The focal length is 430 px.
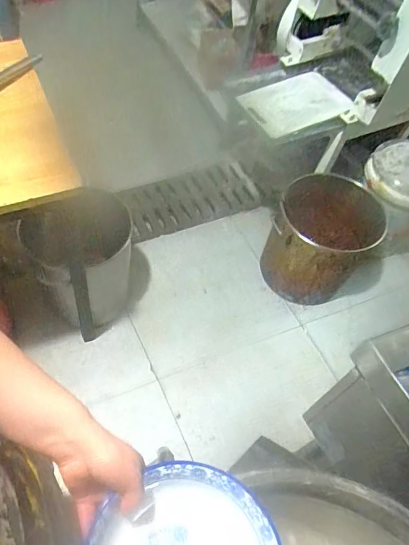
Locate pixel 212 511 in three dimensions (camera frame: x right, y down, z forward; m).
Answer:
(0.010, 0.287, 0.488)

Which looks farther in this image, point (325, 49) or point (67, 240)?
point (325, 49)

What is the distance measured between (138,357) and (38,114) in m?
0.82

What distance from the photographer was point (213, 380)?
152.1cm

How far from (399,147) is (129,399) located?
4.552 feet

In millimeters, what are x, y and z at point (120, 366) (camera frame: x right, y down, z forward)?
(-291, 330, 1441)

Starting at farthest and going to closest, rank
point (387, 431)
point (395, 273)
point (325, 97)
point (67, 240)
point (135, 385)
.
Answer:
point (395, 273) → point (325, 97) → point (135, 385) → point (67, 240) → point (387, 431)

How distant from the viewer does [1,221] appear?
44.87 inches

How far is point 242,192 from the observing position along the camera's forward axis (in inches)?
81.15

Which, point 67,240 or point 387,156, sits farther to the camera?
point 387,156

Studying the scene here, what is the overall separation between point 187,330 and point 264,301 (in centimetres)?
32.5

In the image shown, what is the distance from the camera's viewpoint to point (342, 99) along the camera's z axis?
1695 mm

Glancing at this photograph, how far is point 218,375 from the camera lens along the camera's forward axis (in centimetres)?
153.2

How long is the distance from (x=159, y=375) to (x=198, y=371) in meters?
0.15

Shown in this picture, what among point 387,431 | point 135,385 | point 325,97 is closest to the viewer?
point 387,431

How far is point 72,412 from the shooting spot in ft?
1.33

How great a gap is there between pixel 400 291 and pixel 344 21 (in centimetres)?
105.0

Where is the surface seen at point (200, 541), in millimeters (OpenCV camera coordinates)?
(-5, 316, 474)

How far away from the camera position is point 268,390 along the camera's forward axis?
1597mm

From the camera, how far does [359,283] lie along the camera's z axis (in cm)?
181.1

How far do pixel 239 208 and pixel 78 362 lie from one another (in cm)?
104.2

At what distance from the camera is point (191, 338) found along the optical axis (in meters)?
1.55

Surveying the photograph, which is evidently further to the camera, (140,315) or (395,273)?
(395,273)
